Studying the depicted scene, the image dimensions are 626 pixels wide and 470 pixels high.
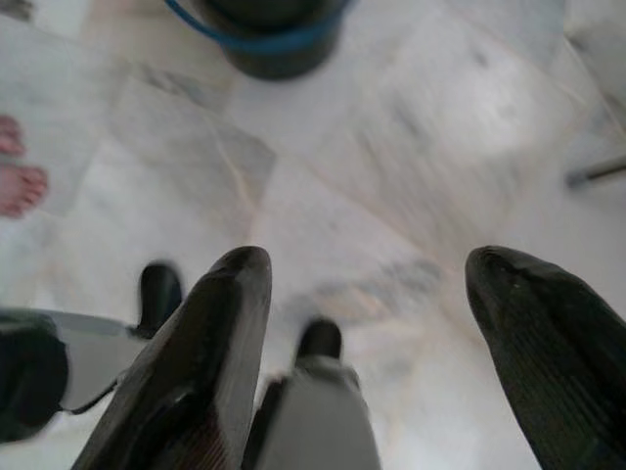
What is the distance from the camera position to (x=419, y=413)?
2.015 feet

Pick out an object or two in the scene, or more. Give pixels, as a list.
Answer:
- bin [274, 29]

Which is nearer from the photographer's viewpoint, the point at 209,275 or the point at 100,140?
the point at 209,275

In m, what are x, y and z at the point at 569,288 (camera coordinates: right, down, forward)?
(0.045, 0.010, 0.069)

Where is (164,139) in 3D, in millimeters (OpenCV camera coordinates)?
(-261, -166, 697)

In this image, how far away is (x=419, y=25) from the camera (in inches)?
27.21

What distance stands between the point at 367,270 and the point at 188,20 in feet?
1.46

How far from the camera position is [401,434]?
2.010 feet

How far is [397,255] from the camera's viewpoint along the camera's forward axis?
0.64 m

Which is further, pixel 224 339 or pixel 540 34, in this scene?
pixel 540 34

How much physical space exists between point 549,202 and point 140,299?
68.6 cm

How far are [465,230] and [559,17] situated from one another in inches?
16.08

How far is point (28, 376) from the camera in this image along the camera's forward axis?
1.004 ft

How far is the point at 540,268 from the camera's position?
77mm

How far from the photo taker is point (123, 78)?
0.72 metres

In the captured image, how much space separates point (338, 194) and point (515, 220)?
290 millimetres

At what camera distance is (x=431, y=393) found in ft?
2.02
